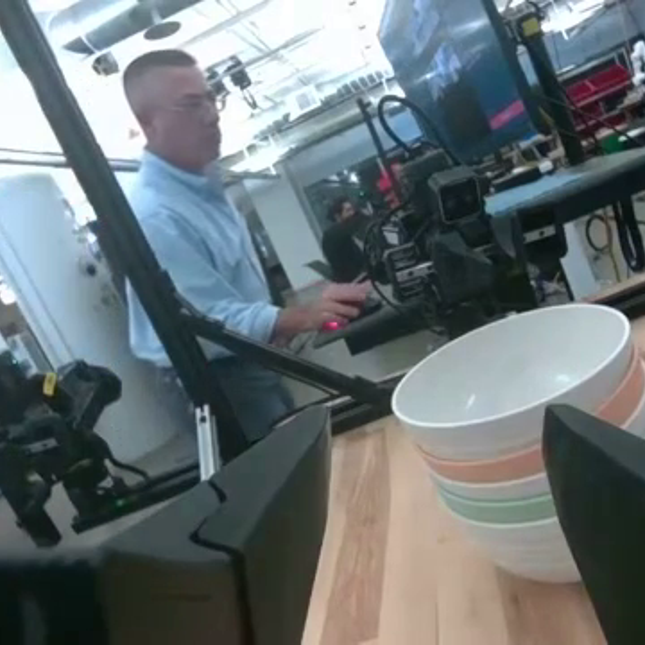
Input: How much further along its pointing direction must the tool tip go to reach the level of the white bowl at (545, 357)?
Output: about 27.8 centimeters
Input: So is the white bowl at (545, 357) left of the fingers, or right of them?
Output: right
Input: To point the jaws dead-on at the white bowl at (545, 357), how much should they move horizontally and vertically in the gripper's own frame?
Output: 10.4 centimeters right, 10.7 centimeters down
